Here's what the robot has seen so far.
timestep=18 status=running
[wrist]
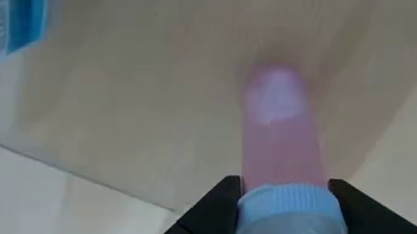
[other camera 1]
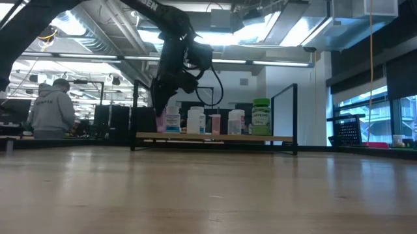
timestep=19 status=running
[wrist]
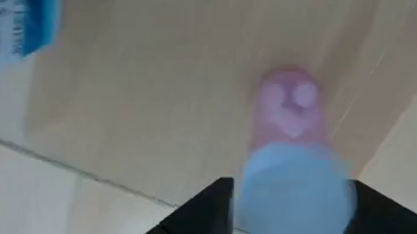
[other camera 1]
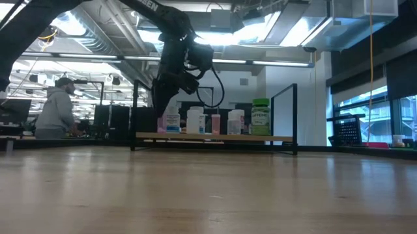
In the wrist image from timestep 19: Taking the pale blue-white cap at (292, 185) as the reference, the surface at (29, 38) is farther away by 4.0 centimetres.
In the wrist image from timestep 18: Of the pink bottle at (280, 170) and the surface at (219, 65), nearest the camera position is the pink bottle at (280, 170).
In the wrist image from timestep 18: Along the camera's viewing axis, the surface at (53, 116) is 15.9 centimetres out.
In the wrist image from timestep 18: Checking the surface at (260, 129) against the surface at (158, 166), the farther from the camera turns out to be the surface at (158, 166).
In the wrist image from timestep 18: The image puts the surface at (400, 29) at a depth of 16.1 centimetres.
